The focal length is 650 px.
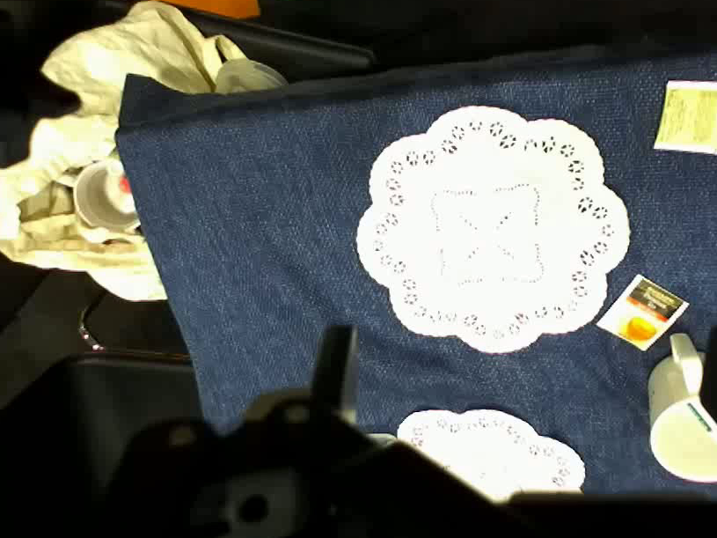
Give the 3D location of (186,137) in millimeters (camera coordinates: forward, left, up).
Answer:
(629, 163, 124)

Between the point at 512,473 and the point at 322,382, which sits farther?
the point at 512,473

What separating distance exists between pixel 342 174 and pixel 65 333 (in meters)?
1.421

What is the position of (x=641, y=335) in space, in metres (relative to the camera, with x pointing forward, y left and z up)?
(0.604, -0.273, -0.064)

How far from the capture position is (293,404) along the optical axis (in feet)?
0.384

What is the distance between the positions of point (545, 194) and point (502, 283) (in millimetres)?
98

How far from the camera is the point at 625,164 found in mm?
540

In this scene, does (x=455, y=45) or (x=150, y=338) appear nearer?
(x=455, y=45)

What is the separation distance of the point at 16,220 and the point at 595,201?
0.694 metres

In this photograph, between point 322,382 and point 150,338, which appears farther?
point 150,338

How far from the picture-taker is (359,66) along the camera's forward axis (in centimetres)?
89.4

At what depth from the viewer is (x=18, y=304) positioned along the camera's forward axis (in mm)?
899

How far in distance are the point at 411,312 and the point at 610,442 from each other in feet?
0.841

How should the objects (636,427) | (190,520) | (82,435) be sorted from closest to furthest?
1. (190,520)
2. (636,427)
3. (82,435)

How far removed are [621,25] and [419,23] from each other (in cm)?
37.8

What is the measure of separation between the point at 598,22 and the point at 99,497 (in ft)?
4.181

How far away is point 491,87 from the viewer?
53.9 centimetres

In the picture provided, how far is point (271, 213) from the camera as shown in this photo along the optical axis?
2.101 ft

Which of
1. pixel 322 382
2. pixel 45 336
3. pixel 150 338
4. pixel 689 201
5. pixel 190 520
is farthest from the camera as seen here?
pixel 45 336

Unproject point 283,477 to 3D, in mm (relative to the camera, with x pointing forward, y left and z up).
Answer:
(112, 13, -36)

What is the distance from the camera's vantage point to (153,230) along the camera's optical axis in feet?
2.241

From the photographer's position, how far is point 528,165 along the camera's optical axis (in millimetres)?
559

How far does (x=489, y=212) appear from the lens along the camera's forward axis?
1.921 ft
